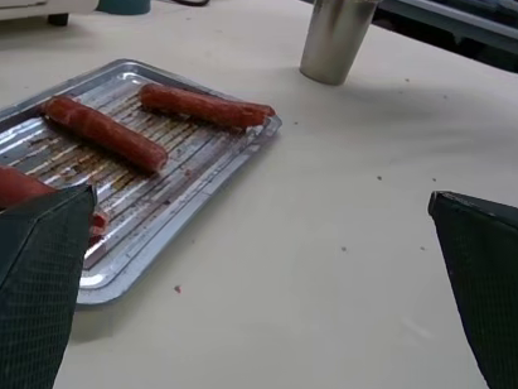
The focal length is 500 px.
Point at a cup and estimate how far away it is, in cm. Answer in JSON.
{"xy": [343, 18], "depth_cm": 44.1}
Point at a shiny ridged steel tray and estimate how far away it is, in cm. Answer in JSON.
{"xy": [149, 207], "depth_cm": 24.6}
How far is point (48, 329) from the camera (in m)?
0.078
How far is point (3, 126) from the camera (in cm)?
27.7
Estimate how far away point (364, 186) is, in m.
0.324
